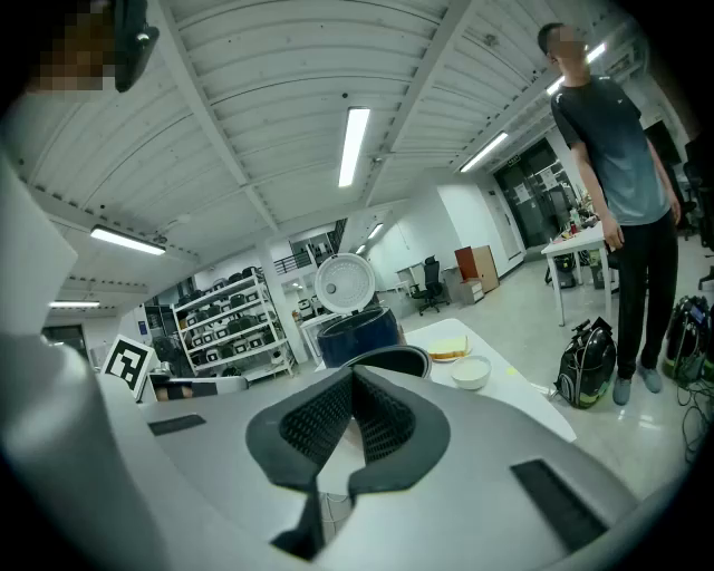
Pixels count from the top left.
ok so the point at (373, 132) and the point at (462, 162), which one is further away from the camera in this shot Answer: the point at (462, 162)
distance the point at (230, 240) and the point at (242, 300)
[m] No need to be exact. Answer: roughly 1.4 metres
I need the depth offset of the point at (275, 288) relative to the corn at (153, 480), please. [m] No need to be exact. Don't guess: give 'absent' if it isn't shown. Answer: absent
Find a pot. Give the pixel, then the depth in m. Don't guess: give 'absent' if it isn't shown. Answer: (398, 358), 0.4 metres
